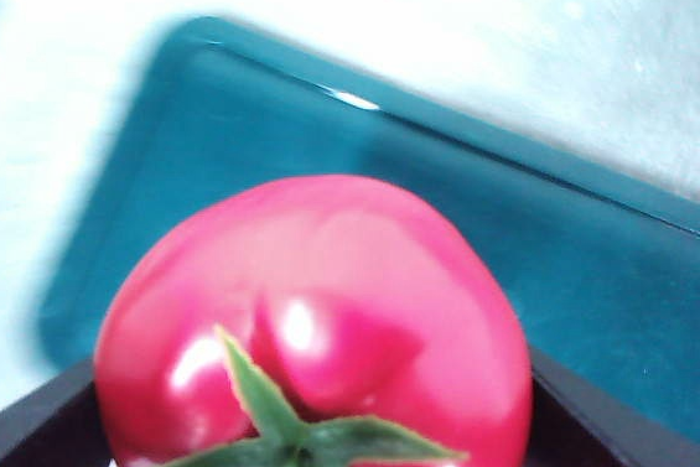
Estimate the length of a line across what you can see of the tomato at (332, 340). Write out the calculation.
Real span: about 7.1 cm
Edge pixels: (115, 299), (529, 378)
Apparent span = sqrt((529 - 115)^2 + (378 - 299)^2) = 421 px
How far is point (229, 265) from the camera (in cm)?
8.4
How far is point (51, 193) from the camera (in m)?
0.241
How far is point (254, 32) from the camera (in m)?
0.229
